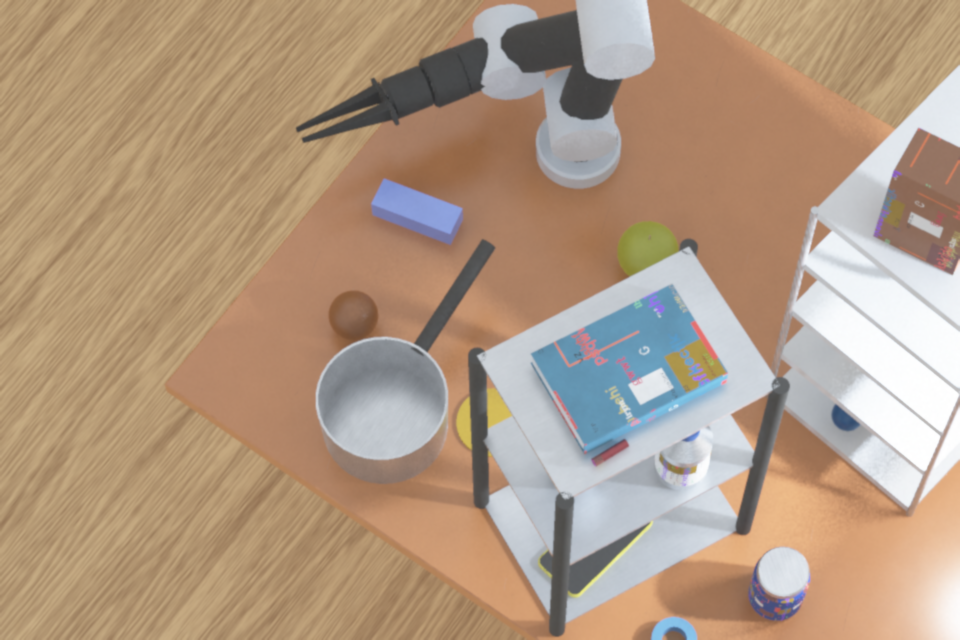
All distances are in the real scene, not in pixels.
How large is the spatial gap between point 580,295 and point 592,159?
0.185 meters

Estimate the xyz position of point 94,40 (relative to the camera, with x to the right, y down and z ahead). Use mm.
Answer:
(-675, -490, 4247)

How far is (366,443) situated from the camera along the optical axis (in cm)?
317.7

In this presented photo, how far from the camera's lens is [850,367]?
3.059 meters

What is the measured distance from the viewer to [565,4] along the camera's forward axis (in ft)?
11.330

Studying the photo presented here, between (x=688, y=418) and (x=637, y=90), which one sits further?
(x=637, y=90)

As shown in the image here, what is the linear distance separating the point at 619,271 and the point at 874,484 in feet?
1.467

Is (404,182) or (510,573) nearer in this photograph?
(510,573)

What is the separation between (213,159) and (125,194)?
0.529ft

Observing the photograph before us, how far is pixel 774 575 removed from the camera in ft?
9.830

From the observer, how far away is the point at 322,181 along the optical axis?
13.542 ft

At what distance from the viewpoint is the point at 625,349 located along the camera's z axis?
105.66 inches

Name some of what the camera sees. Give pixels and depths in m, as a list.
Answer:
- bottle (685, 461): 2.810 m
- ball (353, 315): 3.187 m

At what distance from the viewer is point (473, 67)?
3233 mm

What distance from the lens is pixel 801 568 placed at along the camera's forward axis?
2.999m

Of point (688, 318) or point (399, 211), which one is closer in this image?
point (688, 318)

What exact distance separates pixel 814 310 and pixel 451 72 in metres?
0.614

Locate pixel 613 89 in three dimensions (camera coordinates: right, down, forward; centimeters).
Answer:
(17.3, -29.9, 314.4)
